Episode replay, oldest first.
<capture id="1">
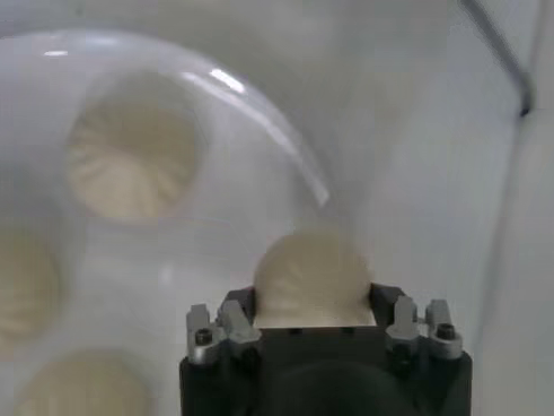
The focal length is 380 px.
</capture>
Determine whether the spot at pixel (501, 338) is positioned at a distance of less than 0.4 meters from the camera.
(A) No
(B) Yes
(B) Yes

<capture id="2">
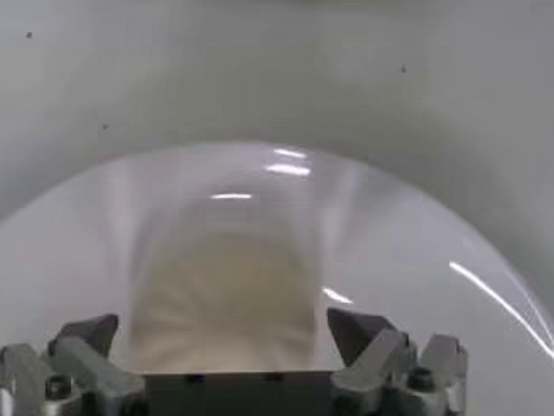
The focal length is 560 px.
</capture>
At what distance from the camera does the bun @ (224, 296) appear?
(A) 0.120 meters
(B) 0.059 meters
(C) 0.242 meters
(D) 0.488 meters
(C) 0.242 meters

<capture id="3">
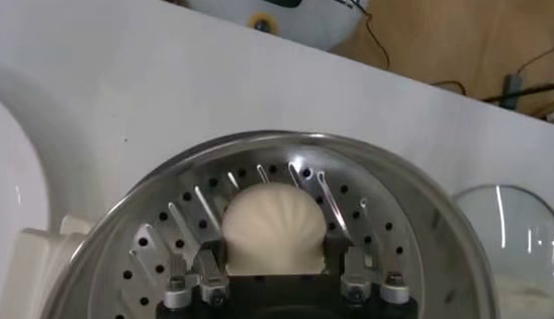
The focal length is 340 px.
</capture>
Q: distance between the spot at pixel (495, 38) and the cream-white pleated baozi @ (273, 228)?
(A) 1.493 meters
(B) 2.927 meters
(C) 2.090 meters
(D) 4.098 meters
(A) 1.493 meters

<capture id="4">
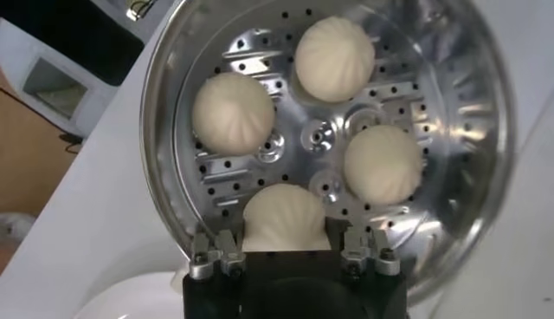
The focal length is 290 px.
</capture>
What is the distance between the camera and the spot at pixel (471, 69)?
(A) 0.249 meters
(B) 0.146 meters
(A) 0.249 meters

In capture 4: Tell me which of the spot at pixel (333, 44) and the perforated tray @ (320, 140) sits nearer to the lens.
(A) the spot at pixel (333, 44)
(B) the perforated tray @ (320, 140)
(A) the spot at pixel (333, 44)

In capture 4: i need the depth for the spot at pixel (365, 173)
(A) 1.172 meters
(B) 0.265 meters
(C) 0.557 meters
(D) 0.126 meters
(B) 0.265 meters

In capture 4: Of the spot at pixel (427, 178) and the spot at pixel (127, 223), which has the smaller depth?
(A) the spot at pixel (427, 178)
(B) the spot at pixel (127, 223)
(A) the spot at pixel (427, 178)

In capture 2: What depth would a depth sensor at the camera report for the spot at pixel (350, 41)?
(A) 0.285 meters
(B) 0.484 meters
(A) 0.285 meters

